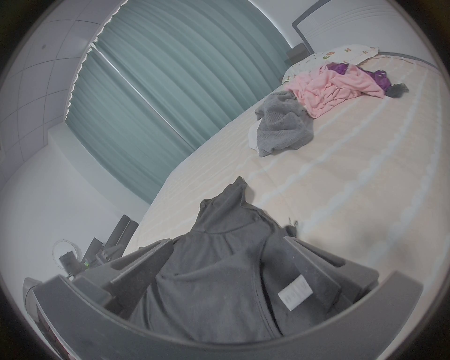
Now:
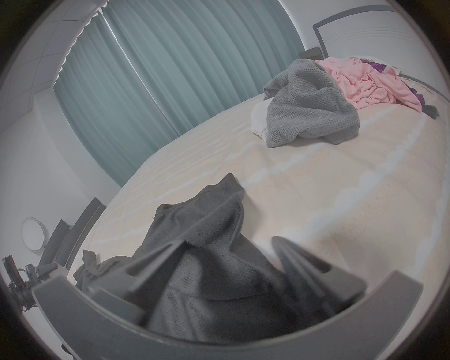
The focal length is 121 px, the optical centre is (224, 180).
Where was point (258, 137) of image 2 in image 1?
[254, 150]
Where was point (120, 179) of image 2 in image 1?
[145, 196]
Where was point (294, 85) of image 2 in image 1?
[268, 118]
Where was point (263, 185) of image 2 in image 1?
[255, 179]
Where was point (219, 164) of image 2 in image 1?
[233, 172]
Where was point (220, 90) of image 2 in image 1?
[223, 102]
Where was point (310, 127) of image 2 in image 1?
[277, 144]
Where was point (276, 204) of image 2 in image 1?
[260, 187]
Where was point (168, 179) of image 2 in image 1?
[200, 186]
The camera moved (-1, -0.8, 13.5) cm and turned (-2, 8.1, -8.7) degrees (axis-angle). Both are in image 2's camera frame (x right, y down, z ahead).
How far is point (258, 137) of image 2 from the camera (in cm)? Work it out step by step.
In image 1: (254, 150)
Lens distortion: small
Corrected for the turn = (254, 150) rotated by (2, -8.1, 8.7) degrees = (241, 150)
Disparity in x = 241 - 258 = -17 px
Pixels from centre = 241 - 224 = 17 px
Depth = (focal length * move right - pixels from centre * move ahead) / disparity = (121 * (-1) - 17 * 13.5) / (-17) = (-121 - 229.5) / (-17) = -350.5 / (-17) = 20.6 cm
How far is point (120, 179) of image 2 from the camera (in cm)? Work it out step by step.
In image 1: (145, 196)
Lens distortion: too large to triangulate
Estimated depth ~ 172.8 cm
